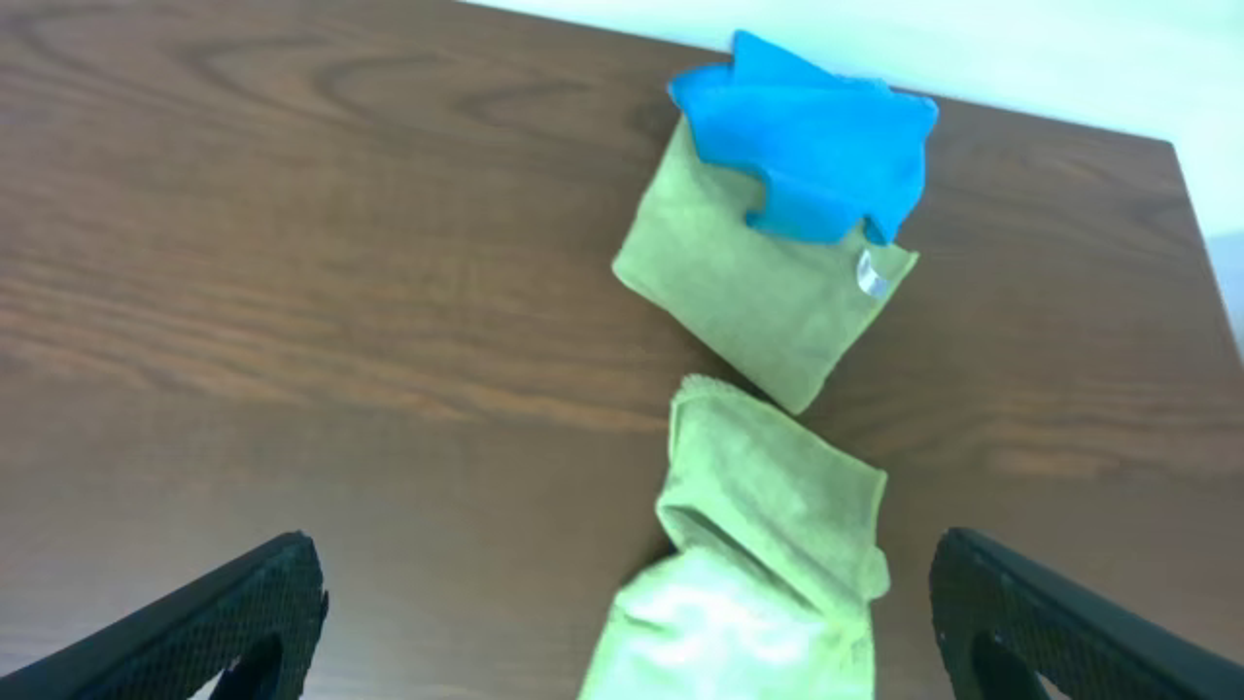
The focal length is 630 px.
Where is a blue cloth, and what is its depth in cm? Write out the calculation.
Position in the image: (797, 125)
Opposite edges: (674, 102), (920, 193)
Apparent span = sqrt((920 - 674)^2 + (193 - 102)^2) = 262 px
Actual span ≈ 20.8 cm
Depth = focal length * actual span / apparent span = 630 * 20.8 / 262 = 50.0 cm
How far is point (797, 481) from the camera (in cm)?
41.7
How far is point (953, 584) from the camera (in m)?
0.089
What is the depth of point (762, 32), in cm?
54.2
